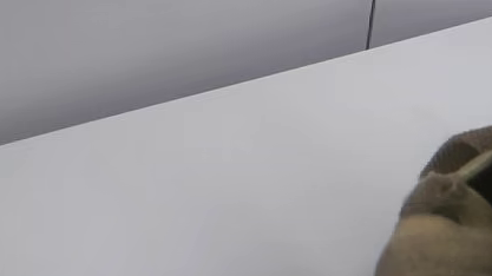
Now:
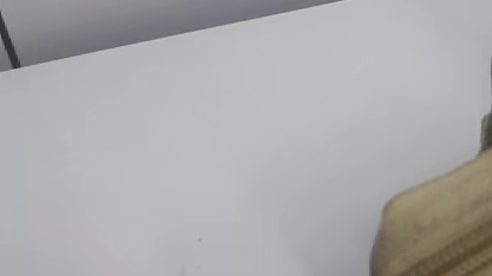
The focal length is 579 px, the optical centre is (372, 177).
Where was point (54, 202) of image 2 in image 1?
out of view
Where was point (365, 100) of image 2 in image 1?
[316, 168]
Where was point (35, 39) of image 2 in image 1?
out of view
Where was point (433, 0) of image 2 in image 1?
[379, 66]
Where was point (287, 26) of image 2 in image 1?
[237, 99]
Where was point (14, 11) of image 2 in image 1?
out of view
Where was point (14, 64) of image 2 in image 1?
out of view
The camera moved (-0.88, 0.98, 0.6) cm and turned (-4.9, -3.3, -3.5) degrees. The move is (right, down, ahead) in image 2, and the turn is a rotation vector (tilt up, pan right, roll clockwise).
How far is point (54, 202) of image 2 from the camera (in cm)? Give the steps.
Match in image 1: out of view, so can't triangulate
Depth by eye ≈ 30.9 cm
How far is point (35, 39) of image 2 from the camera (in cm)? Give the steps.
Match in image 1: out of view, so can't triangulate
Depth by eye ≈ 41.0 cm
